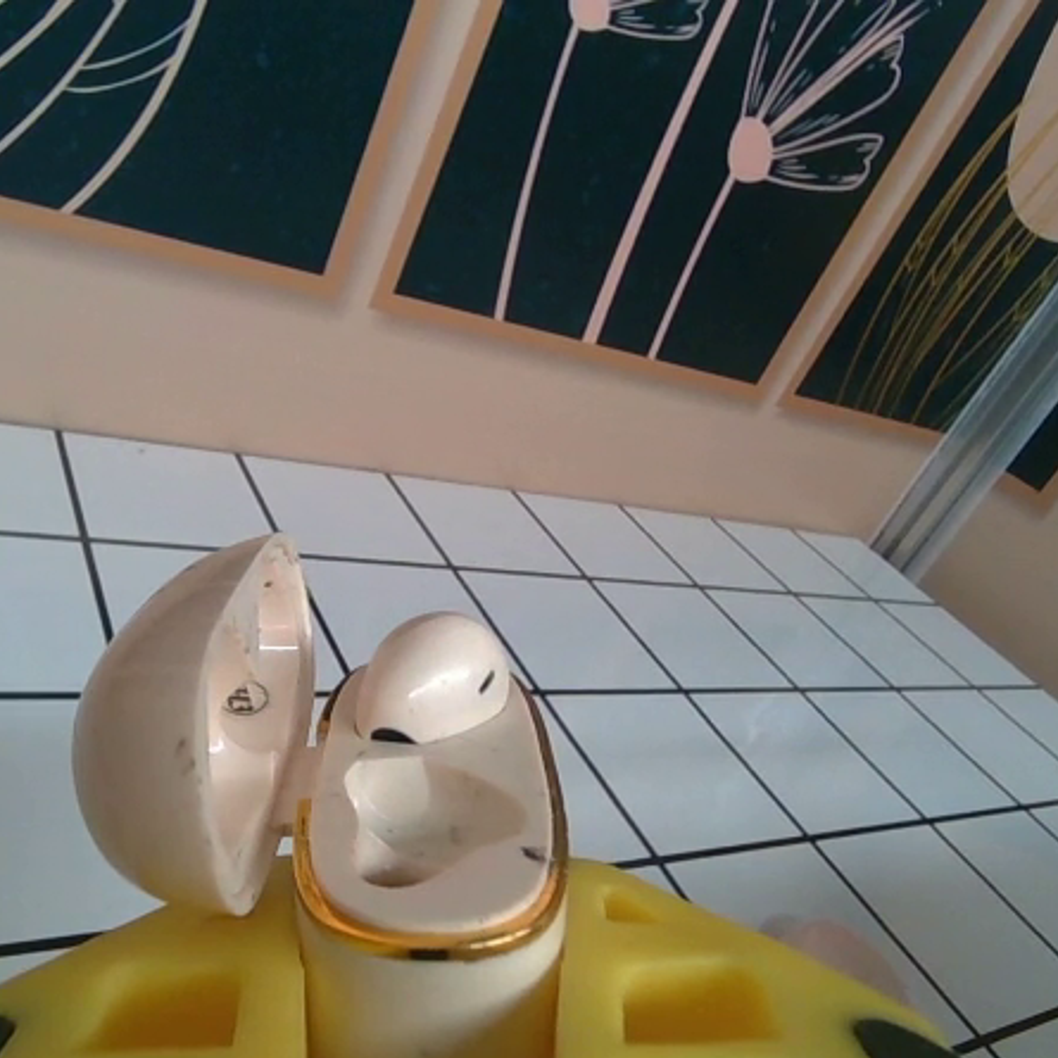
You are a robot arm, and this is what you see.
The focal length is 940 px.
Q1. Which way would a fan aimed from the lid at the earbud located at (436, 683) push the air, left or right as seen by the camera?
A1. Right

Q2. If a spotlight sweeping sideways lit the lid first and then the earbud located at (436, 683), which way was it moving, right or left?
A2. Right

